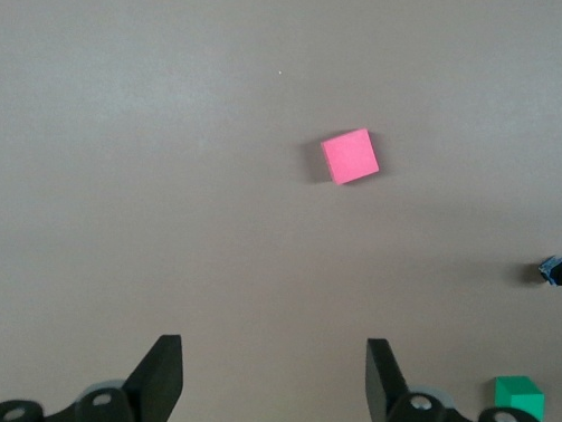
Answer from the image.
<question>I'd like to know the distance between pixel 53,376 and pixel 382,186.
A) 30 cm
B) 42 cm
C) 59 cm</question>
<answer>C</answer>
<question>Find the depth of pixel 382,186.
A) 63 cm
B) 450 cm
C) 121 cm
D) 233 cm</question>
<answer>A</answer>
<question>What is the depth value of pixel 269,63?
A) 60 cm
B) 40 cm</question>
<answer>A</answer>
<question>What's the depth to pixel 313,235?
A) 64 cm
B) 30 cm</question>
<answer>A</answer>
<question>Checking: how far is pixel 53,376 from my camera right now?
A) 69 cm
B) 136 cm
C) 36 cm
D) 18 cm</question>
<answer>A</answer>
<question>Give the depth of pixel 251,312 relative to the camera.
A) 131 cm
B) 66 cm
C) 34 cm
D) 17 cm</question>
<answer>B</answer>
